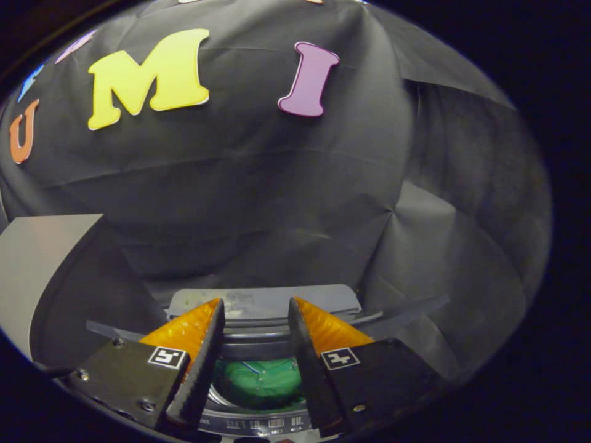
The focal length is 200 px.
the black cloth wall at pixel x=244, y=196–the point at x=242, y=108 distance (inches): 12
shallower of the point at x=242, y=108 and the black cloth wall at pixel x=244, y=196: point at x=242, y=108
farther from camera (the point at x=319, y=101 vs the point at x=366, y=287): point at x=366, y=287
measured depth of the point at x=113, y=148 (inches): 13
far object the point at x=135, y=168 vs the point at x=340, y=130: point at x=340, y=130
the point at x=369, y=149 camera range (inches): 21
